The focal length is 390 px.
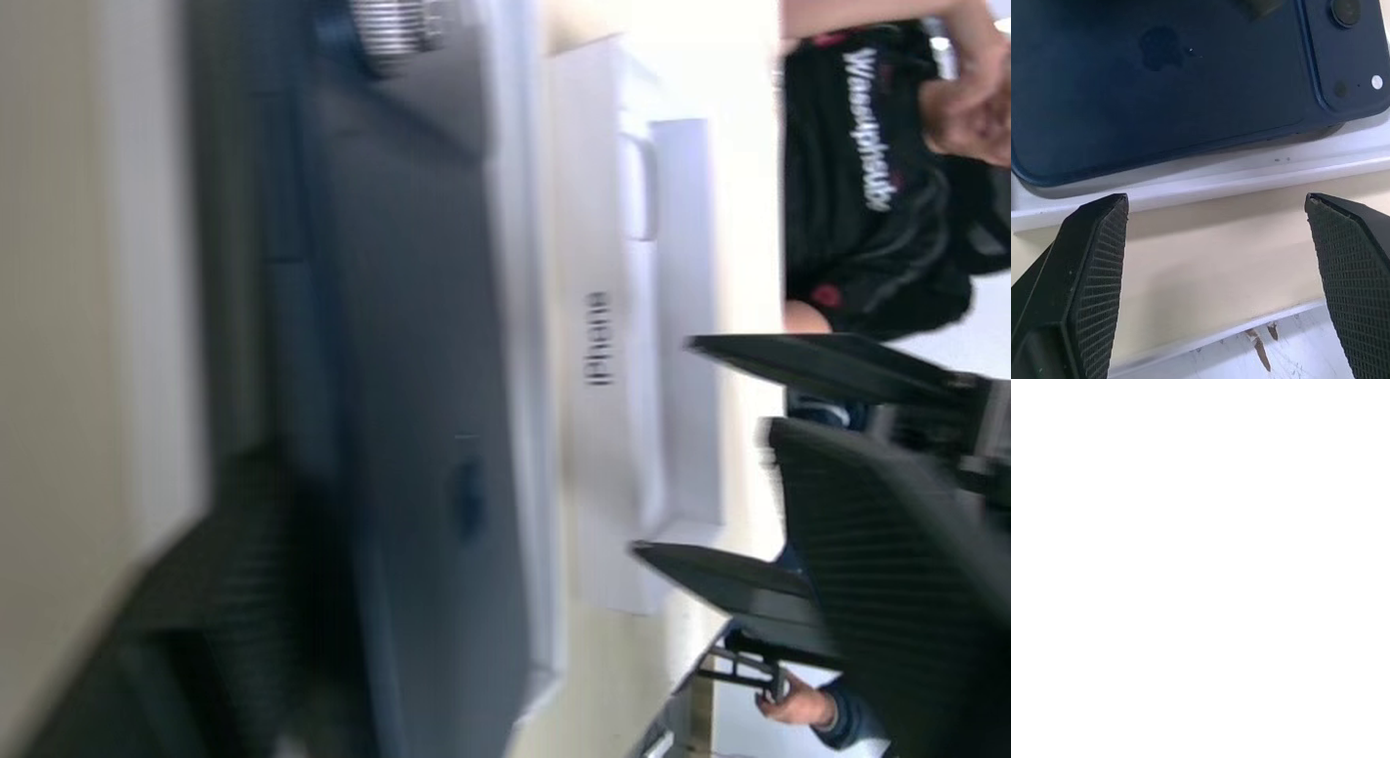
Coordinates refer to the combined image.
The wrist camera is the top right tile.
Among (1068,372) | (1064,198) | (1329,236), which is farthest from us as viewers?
(1064,198)

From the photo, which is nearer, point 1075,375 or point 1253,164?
point 1075,375

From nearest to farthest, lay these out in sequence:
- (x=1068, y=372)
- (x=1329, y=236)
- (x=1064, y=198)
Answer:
(x=1068, y=372), (x=1329, y=236), (x=1064, y=198)

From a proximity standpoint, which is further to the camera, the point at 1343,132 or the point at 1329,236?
the point at 1343,132

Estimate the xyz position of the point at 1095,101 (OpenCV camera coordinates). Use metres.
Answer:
(-0.036, -0.030, 0.128)

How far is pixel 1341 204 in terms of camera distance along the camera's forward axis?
8.8cm

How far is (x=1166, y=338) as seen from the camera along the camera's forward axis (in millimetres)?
134

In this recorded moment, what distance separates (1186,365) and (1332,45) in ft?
0.458

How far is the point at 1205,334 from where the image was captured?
0.454ft

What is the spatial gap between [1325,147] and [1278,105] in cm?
3.3

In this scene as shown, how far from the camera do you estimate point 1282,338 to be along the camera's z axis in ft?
0.483

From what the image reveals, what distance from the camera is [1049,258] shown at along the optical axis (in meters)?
0.069

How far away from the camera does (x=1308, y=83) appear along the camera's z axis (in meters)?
0.159

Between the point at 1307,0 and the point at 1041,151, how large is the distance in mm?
122

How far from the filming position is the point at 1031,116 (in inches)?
4.83

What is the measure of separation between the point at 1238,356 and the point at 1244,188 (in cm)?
6.2

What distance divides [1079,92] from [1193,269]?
75 millimetres

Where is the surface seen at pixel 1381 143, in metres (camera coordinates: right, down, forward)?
(0.085, -0.022, 0.183)

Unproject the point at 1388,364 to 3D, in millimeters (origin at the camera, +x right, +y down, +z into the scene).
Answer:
(32, 30, 68)

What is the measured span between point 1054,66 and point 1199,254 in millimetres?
84

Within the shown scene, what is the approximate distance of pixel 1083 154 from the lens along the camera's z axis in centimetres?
12.7

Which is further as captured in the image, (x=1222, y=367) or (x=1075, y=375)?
(x=1222, y=367)

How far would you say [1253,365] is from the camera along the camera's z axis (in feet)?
0.467
